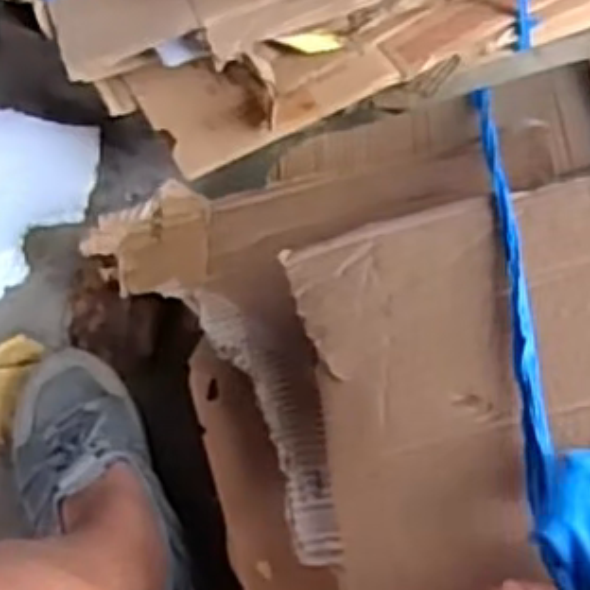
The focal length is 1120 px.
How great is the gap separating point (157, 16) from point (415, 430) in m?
0.451

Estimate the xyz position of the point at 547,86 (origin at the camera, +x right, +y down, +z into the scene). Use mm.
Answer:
(205, -170, 896)

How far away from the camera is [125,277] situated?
925mm

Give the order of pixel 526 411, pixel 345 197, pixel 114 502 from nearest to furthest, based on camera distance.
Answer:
pixel 526 411 → pixel 114 502 → pixel 345 197

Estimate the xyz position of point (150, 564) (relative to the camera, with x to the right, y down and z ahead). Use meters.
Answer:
(-0.097, 0.181, 0.760)

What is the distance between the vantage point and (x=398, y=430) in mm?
719

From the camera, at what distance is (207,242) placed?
91.4 cm

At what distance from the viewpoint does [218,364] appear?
870 mm

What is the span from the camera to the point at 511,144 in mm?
830

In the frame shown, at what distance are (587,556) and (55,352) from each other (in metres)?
0.521

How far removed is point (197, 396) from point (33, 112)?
1.331 feet

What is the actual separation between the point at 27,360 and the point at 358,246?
1.136ft

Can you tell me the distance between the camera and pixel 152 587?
2.483 feet

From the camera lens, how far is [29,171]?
3.435ft

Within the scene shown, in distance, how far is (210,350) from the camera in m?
0.884

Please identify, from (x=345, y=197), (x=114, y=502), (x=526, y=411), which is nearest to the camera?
(x=526, y=411)

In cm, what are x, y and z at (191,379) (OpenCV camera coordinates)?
(-8.0, 6.5, 87.3)

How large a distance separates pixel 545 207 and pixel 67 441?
1.320 ft

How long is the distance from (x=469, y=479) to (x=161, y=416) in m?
0.357

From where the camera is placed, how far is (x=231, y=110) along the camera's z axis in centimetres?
100.0

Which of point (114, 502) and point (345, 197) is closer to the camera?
point (114, 502)
